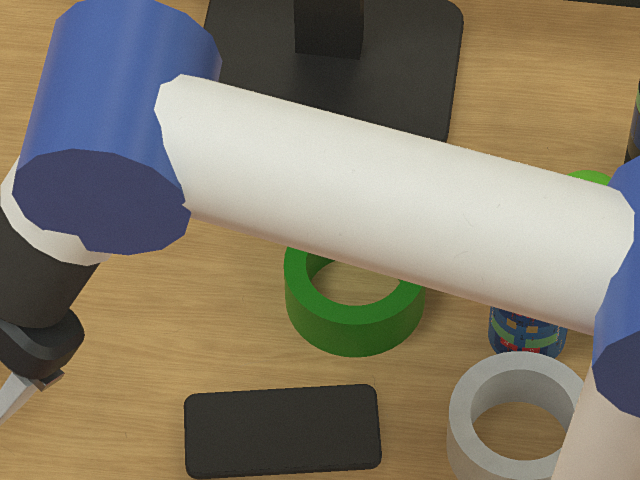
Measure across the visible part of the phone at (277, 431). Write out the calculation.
Actual size: about 14.6 cm
Opposite edges: (184, 437), (379, 425)
Size in the image = sqrt((379 - 184)^2 + (437 - 425)^2) = 195 px
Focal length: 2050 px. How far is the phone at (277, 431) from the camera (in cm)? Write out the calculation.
Distance from the camera = focal length * actual size / size in the image = 2050 * 14.6 / 195 = 153.5 cm
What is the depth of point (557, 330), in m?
1.533
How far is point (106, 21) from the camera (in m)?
1.060
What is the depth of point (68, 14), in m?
1.081
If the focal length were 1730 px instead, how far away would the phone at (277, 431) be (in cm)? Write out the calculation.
Distance from the camera = focal length * actual size / size in the image = 1730 * 14.6 / 195 = 129.5 cm
